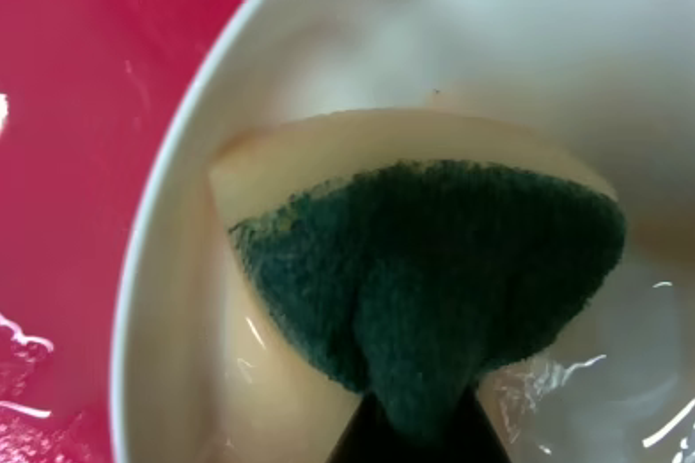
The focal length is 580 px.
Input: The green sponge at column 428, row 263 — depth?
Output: 80 mm, roughly.
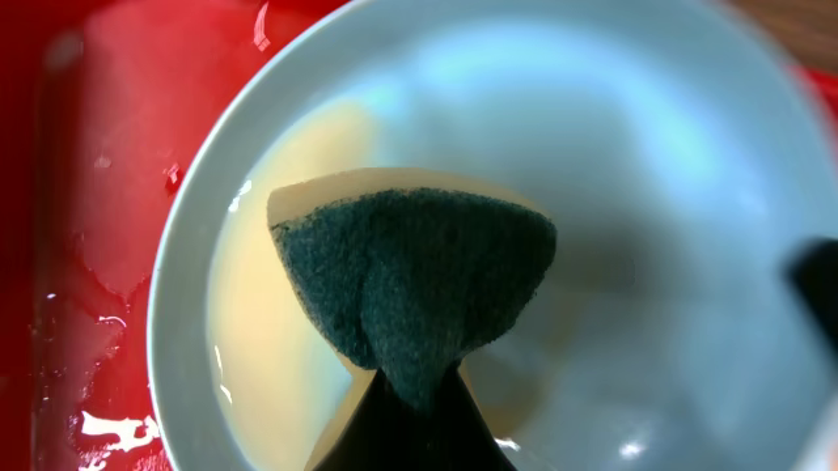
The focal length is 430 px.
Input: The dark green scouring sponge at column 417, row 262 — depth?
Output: 74 mm, roughly.
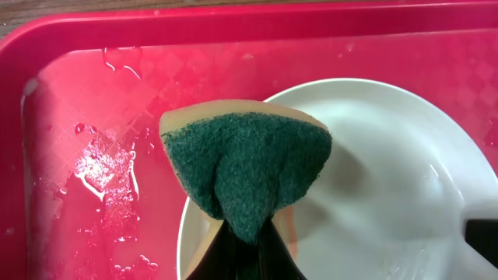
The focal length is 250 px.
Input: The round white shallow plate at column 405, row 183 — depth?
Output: 157 mm, roughly.
